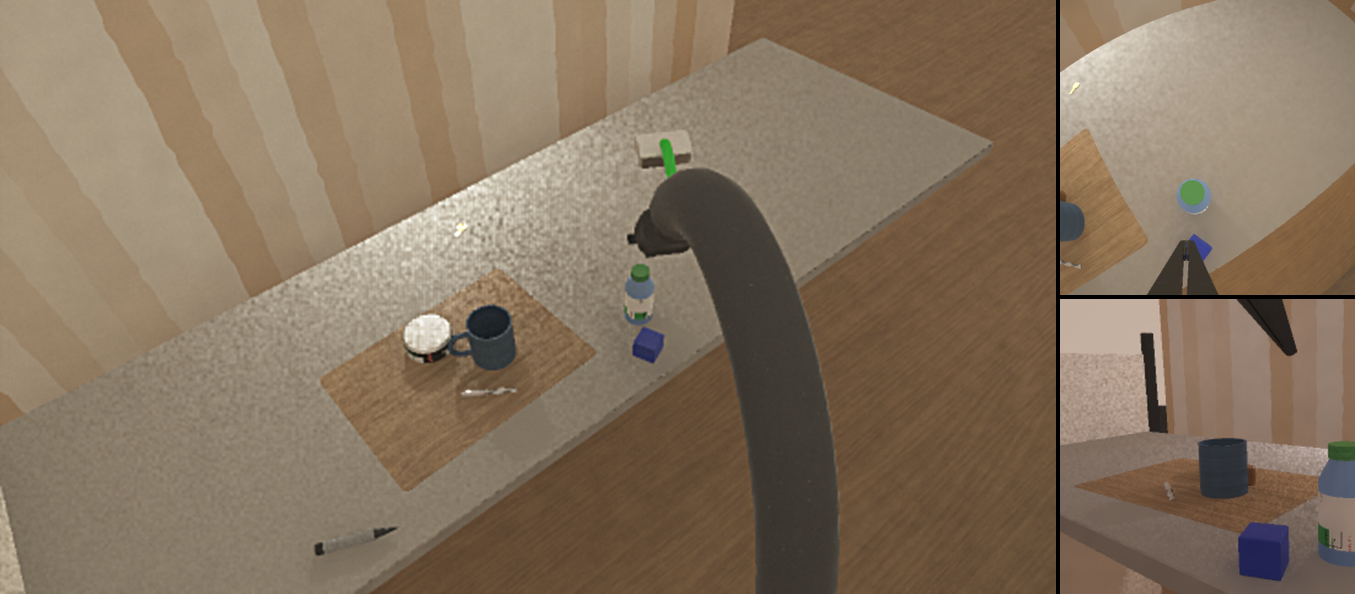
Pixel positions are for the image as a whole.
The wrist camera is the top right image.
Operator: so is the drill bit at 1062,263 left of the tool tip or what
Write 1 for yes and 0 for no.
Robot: 1
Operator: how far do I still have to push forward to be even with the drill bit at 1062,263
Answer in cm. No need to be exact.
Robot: Estimated 12 centimetres.
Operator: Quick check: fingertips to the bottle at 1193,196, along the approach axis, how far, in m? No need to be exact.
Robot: Approx. 0.10 metres.
